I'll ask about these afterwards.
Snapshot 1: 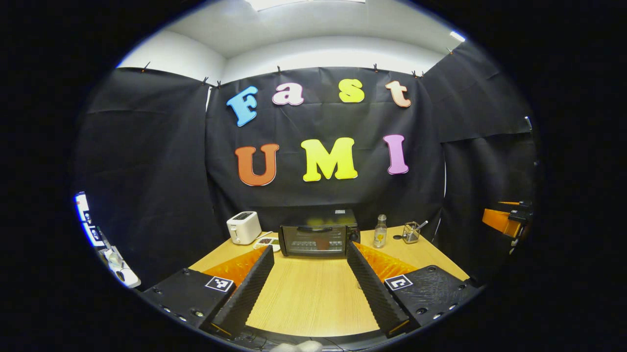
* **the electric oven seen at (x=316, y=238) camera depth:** 61.1 centimeters
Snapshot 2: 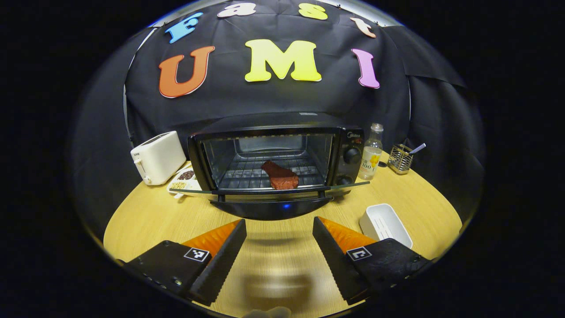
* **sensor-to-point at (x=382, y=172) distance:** 40.9 centimeters
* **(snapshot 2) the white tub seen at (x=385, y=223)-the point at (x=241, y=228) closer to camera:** The point at (x=241, y=228)
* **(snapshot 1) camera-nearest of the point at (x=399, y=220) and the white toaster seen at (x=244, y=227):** The white toaster seen at (x=244, y=227)
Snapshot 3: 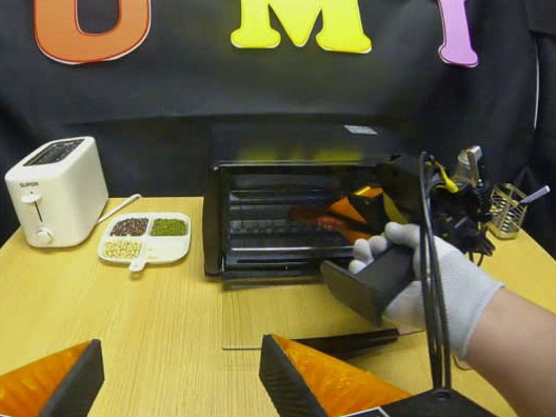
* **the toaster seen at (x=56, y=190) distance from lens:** 43.2 centimeters
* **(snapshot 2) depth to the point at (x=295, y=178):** 29.1 centimeters
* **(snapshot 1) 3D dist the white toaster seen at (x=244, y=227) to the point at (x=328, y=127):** 83.7 centimeters
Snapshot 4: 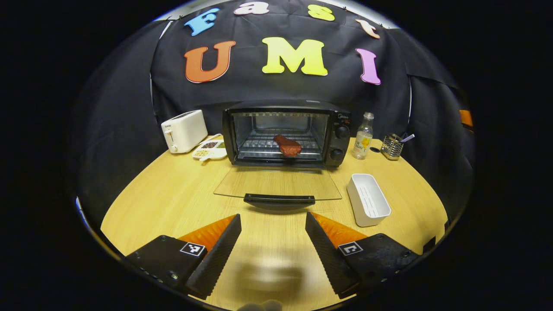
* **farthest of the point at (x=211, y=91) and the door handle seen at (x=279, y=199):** The point at (x=211, y=91)
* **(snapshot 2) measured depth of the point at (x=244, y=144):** 46.9 centimeters
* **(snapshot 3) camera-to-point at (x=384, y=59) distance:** 73.0 centimeters
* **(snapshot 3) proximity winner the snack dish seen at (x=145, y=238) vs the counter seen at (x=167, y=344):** The counter
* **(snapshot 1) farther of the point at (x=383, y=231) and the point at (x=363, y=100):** The point at (x=363, y=100)
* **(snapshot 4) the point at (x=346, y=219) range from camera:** 23.7 centimeters
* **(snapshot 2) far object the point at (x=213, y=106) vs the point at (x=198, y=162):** The point at (x=213, y=106)
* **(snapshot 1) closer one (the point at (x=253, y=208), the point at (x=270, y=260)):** The point at (x=270, y=260)
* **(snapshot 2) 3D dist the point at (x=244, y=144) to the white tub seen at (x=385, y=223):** 48.6 centimeters
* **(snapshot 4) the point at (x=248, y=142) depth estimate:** 46.0 centimeters
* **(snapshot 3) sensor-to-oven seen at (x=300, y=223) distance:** 54.3 centimeters
